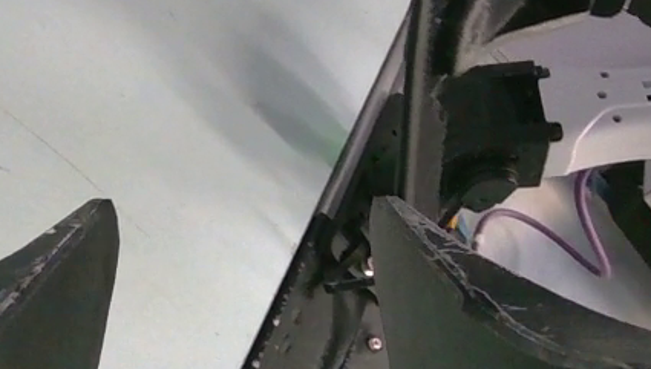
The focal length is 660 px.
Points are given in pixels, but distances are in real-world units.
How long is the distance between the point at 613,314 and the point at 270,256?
0.440 m

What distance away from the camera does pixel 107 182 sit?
15.25 inches

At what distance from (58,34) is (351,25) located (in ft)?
0.991

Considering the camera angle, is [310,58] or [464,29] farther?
[310,58]

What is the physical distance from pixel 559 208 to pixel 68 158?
54.5 centimetres

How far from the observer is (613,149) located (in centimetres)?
44.8

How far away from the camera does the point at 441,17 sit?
148 millimetres

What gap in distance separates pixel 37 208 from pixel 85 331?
264 millimetres

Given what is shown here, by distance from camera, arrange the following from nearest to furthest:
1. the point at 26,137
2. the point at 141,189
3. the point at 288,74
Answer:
the point at 26,137 → the point at 141,189 → the point at 288,74

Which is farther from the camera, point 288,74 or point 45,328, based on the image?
point 288,74

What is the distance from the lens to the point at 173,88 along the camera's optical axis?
1.471 ft

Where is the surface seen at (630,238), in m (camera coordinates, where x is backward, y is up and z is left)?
(-0.778, -0.057, -0.334)

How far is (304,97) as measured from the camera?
21.27 inches

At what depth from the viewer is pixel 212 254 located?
42.3cm

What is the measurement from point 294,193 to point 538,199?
0.332 meters

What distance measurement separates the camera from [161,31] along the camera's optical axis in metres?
0.459

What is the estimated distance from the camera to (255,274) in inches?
17.35

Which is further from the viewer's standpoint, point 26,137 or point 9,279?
point 26,137

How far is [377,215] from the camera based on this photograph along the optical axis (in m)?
0.141

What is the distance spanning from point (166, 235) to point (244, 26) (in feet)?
0.656

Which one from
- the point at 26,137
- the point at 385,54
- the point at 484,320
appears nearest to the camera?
the point at 484,320

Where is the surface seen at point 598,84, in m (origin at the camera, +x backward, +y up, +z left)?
(-0.453, 0.067, -0.178)

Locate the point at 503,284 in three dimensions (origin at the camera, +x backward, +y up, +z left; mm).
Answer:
(-96, -14, -24)
